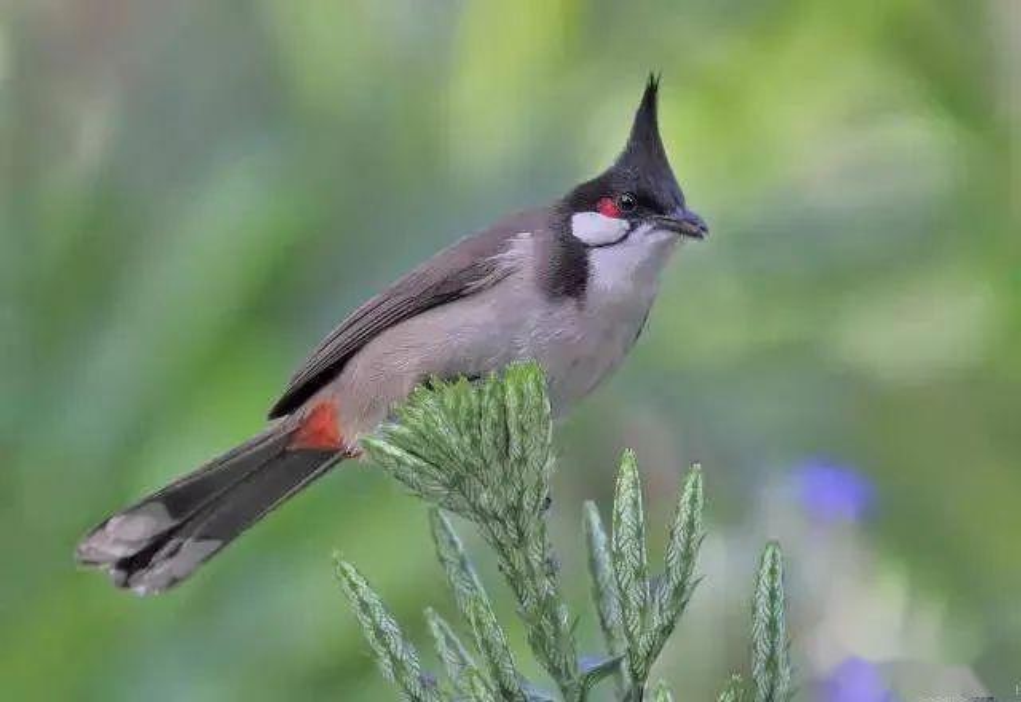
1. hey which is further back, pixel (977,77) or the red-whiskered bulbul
Looks like pixel (977,77).
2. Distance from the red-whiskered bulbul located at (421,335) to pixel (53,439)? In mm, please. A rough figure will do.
181 millimeters
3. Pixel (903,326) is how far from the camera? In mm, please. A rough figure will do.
It's roughly 757 millimeters from the lens.
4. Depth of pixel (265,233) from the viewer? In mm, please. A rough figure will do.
It's roughly 749 millimeters from the lens.
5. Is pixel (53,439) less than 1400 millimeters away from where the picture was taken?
yes
